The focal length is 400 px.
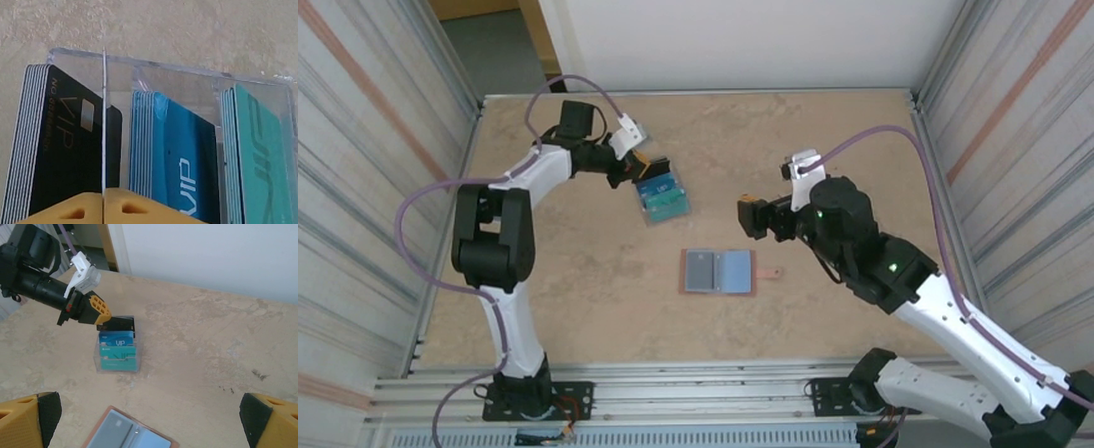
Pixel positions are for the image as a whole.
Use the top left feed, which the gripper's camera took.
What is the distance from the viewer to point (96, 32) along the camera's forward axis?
0.22 m

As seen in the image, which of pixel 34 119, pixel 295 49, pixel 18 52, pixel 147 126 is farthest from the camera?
pixel 295 49

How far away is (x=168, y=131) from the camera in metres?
0.15

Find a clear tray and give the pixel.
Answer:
(265, 87)

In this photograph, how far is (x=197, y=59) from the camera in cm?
22.6

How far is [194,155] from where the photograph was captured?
166 millimetres

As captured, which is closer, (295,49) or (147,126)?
(147,126)

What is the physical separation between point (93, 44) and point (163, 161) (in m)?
0.10

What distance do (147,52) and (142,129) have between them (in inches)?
3.48

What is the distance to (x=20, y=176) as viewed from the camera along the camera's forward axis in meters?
0.12

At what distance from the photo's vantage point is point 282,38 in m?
0.24

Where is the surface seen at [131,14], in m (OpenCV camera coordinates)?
(-0.010, -0.058, 0.231)

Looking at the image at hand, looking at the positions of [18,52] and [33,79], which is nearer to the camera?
[33,79]

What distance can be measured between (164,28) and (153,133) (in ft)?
0.34

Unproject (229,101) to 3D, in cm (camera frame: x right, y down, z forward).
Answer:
(3.2, -0.5, 16.5)

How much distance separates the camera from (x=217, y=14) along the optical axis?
0.24 m

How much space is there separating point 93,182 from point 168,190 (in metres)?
0.03

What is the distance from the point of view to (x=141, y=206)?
0.276 ft
